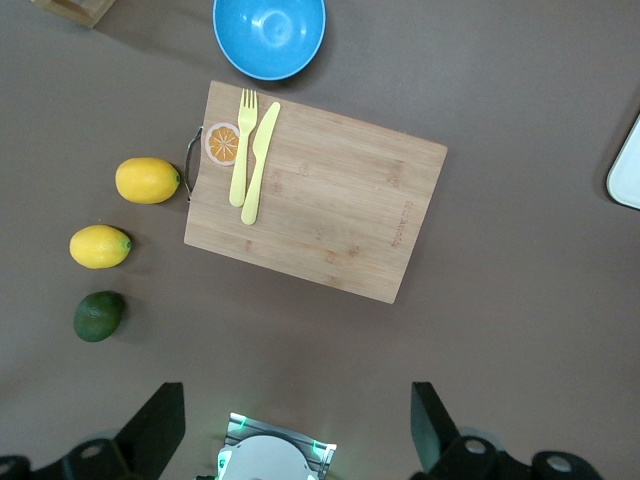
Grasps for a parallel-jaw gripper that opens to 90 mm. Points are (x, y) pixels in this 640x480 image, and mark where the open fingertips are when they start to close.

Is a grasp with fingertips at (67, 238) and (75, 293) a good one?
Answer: No

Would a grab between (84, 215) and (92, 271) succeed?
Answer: Yes

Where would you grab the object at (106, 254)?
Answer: [[88, 219], [118, 271]]

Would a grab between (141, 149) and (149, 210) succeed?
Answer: Yes

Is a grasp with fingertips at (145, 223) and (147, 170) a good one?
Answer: No

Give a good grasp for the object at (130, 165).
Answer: [[140, 149], [159, 208]]

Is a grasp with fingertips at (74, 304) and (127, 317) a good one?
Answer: Yes

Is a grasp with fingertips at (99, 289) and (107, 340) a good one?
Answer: Yes

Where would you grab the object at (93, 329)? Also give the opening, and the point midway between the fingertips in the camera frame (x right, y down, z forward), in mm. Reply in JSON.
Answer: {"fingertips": [[83, 291], [116, 337]], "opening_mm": 89, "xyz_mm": [-351, 111, 605]}

